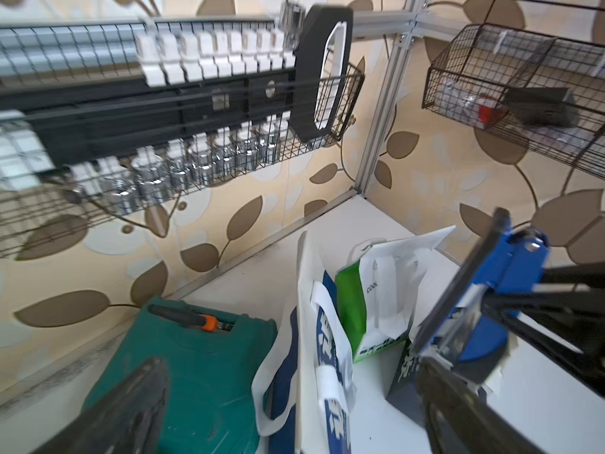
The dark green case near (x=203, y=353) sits 0.390 m from the camera.
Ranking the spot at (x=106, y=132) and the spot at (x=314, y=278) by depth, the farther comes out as the spot at (x=314, y=278).
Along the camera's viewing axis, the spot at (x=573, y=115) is 0.376 m out.
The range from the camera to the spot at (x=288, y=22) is 0.255 m.
